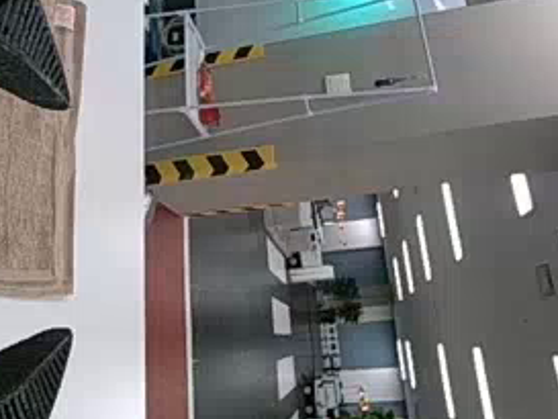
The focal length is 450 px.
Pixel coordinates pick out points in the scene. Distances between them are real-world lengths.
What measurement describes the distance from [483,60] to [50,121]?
2278mm

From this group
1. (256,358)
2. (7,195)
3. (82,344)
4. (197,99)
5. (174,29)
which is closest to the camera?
(7,195)

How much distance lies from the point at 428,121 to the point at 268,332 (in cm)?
453.2

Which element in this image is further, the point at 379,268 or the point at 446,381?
the point at 379,268

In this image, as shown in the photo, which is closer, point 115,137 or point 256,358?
point 115,137

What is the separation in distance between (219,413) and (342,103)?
8.786 ft

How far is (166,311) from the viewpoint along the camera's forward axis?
277.0 centimetres

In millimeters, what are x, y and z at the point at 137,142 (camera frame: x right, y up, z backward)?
(-202, 96, -621)

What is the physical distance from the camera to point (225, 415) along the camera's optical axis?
3.726 metres

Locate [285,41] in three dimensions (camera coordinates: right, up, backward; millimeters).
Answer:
(28, 925, -2470)

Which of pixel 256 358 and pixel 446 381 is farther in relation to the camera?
pixel 446 381

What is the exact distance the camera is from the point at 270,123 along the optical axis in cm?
219.5

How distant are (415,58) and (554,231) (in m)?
2.099

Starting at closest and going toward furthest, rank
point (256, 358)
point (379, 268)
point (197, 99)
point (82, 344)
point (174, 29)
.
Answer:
1. point (82, 344)
2. point (197, 99)
3. point (174, 29)
4. point (256, 358)
5. point (379, 268)

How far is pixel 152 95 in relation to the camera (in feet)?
8.173

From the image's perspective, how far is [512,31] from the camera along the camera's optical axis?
7.390ft

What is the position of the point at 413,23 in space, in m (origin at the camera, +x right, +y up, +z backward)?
(0.694, 0.967, -2.370)

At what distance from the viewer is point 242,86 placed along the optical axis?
7.956ft

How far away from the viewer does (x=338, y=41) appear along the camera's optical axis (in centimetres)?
241.3

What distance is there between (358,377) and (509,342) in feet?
26.502

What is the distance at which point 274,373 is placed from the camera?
615.6cm

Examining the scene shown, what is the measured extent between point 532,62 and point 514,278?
2880 millimetres

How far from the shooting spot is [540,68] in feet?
7.133
